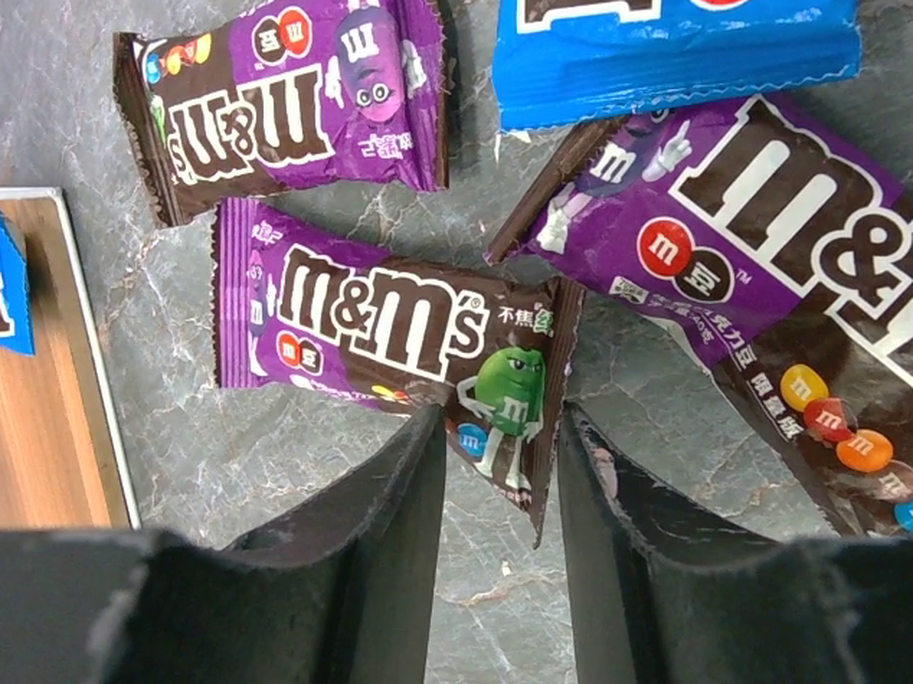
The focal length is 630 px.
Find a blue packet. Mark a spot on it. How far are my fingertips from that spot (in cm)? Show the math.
Where the fingertips would meet: pixel (498, 418), depth ≈ 14.9 cm
Blue packet: pixel (601, 54), depth ≈ 10.9 cm
Ahead = object depth - fingertip depth = 10.9 - 14.9 = -4.0 cm
Right of the fingertips ≈ 1.9 cm
Down from the fingertips ≈ -6.9 cm
Total distance = √(ahead² + right² + down²) = √((-4.0)² + 1.9² + (-6.9)²) = 8.2 cm
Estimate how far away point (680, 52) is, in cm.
10.3
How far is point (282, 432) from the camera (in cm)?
23.5
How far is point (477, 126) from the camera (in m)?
0.158
